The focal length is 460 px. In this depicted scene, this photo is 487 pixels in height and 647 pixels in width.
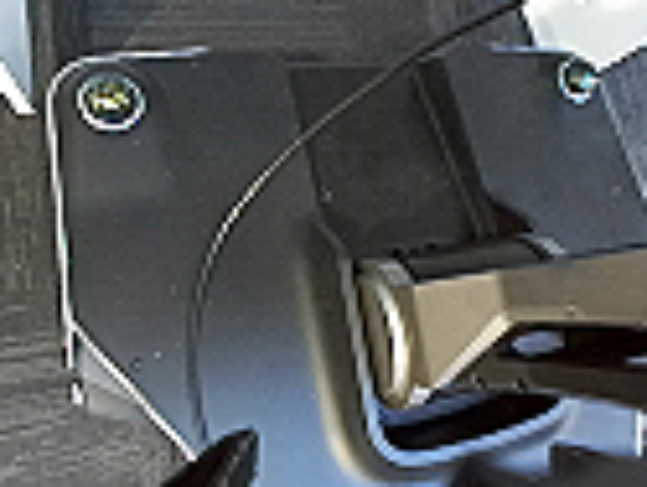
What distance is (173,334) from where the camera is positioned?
1.233 ft

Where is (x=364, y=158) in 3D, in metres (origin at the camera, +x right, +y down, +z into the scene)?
(0.045, -0.094, 0.515)

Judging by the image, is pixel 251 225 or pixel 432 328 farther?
pixel 251 225

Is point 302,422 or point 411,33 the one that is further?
point 411,33

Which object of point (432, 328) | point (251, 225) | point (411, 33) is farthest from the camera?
point (411, 33)

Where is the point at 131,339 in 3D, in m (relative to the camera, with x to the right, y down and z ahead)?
(-0.154, 0.077, 0.368)

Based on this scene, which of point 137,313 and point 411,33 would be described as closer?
point 137,313

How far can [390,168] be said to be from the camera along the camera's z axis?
51.8cm

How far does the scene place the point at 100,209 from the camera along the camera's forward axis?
389 millimetres

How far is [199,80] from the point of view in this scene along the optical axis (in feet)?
1.47

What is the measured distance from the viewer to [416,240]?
490 millimetres

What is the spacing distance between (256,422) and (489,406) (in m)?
0.24

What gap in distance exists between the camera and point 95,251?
14.88 inches

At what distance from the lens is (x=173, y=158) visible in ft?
1.37

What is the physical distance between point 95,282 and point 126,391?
0.298 ft

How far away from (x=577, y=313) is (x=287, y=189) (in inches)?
11.17

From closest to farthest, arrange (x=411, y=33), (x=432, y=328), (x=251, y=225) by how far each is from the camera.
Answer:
(x=432, y=328) → (x=251, y=225) → (x=411, y=33)

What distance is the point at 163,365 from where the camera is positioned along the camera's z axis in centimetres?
36.7

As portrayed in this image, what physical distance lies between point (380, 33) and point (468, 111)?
39.1 centimetres

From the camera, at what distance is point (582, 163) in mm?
562

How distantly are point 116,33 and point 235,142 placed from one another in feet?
1.38

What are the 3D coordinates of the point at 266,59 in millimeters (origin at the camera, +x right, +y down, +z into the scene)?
(-58, -188, 478)

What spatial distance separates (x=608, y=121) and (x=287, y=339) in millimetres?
495
